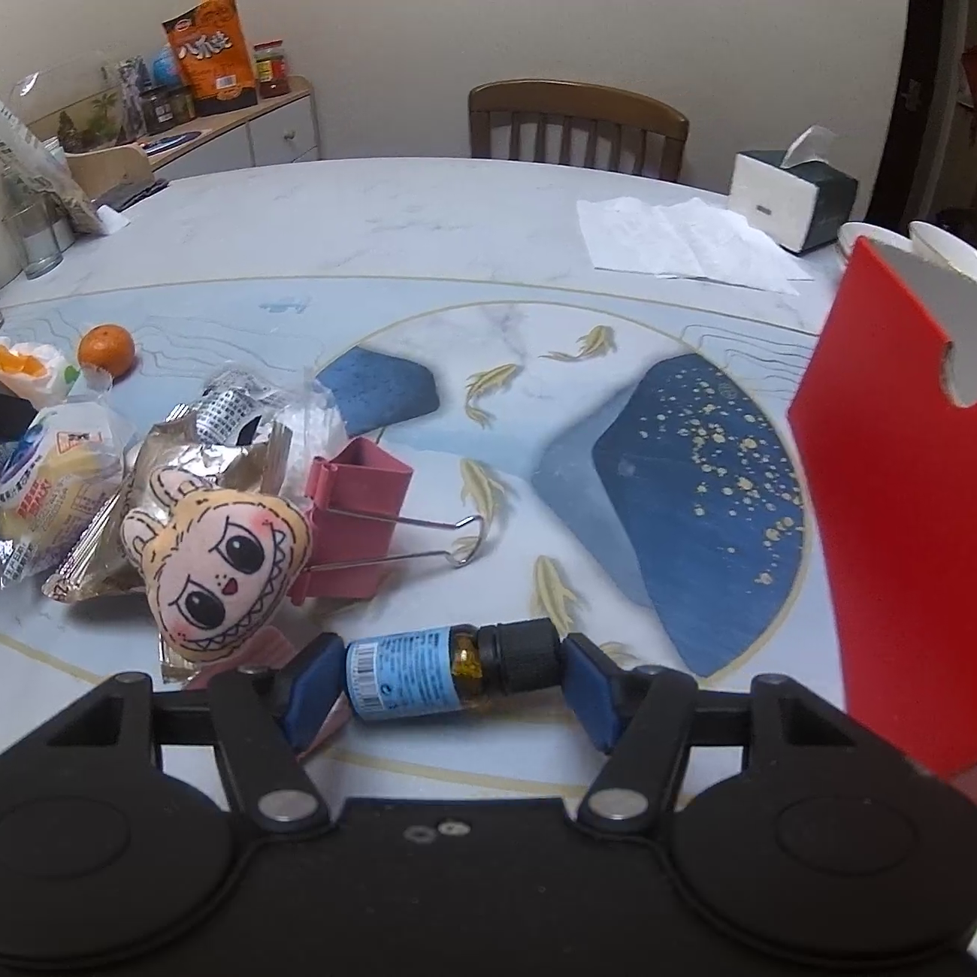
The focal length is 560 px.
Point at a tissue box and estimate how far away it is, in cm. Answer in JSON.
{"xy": [799, 205], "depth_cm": 36.5}
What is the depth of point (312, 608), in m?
0.195
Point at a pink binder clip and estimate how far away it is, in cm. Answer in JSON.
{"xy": [356, 490], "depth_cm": 16.9}
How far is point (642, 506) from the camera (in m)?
0.222
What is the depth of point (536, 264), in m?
0.356
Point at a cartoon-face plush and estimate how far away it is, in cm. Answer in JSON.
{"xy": [219, 568], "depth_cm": 13.9}
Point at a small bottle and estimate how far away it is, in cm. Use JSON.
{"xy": [440, 669], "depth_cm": 13.6}
